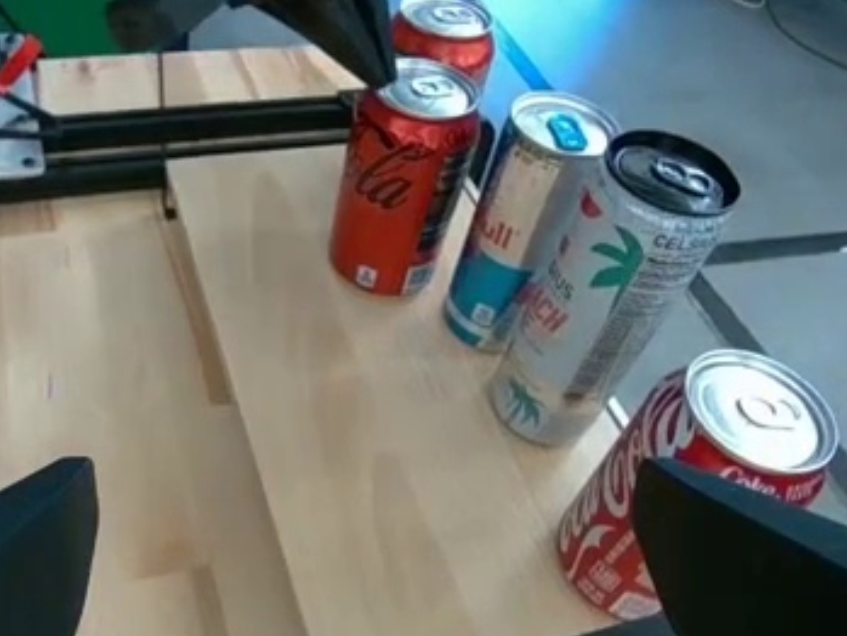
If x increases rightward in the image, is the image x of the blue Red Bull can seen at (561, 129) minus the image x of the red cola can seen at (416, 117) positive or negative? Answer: positive
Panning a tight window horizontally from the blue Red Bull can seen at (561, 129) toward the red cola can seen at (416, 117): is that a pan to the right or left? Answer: left
